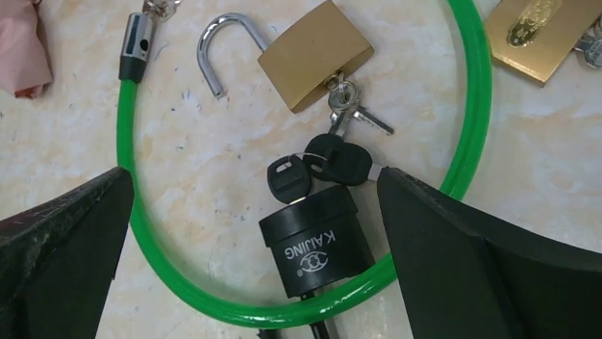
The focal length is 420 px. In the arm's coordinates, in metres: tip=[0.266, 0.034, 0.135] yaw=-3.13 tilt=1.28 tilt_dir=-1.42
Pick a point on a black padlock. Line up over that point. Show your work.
Black padlock: at (314, 239)
Where the gripper would land: (334, 212)
Error right in the picture ≈ -0.012 m
Error up in the picture ≈ -0.014 m
Picture right, in the arm's axes = (cos(yaw), sin(yaw)) = (cos(-3.13), sin(-3.13)) = (-1.000, -0.012)
Picture up, in the arm's axes = (-sin(yaw), cos(yaw)) = (0.012, -1.000)
Move = error right × picture right + error up × picture up = -0.012 × (-1.000, -0.012) + (-0.014) × (0.012, -1.000) = (0.012, 0.014) m
New position = tip + move = (0.266, 0.034) + (0.012, 0.014) = (0.278, 0.048) m
Distance to move = √(0.012² + 0.014²) = 0.018 m
Lined up before moving (within 0.02 m)? 0.018 < 0.02, so yes
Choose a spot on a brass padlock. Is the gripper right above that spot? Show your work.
Brass padlock: at (549, 9)
Where the gripper would land: (334, 212)
Error right in the picture ≈ 0.126 m
Error up in the picture ≈ 0.104 m
Picture right, in the arm's axes = (cos(yaw), sin(yaw)) = (cos(-3.13), sin(-3.13)) = (-1.000, -0.012)
Picture up, in the arm's axes = (-sin(yaw), cos(yaw)) = (0.012, -1.000)
Move = error right × picture right + error up × picture up = 0.126 × (-1.000, -0.012) + 0.104 × (0.012, -1.000) = (-0.125, -0.106) m
New position = tip + move = (0.266, 0.034) + (-0.125, -0.106) = (0.141, -0.072) m
Distance to move = √((-0.125)² + (-0.106)²) = 0.164 m
Lined up (within 0.02 m)? 0.164 ≥ 0.02, so no
